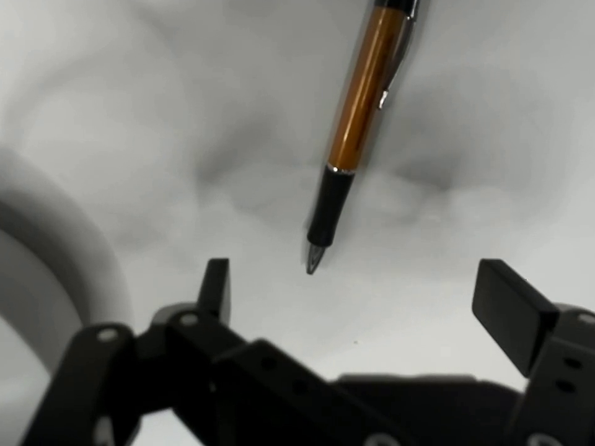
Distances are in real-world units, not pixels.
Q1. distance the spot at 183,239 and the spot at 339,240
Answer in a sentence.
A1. The Euclidean distance from the spot at 183,239 to the spot at 339,240 measures 7.3 cm.

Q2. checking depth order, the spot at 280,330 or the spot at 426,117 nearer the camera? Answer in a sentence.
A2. Checking the spot at 280,330 against the spot at 426,117, the one with less depth is the spot at 426,117.

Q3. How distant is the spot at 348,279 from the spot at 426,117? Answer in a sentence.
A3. A string stretched from the spot at 426,117 to the spot at 348,279 would measure 8.1 cm.

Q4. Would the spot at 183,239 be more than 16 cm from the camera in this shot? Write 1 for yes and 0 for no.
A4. 1

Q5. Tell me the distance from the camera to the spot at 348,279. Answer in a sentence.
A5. The estimated depth of the spot at 348,279 from the camera is 21.9 cm.

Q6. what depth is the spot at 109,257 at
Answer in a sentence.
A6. From where the picture was taken, the spot at 109,257 is about 21.6 cm away.

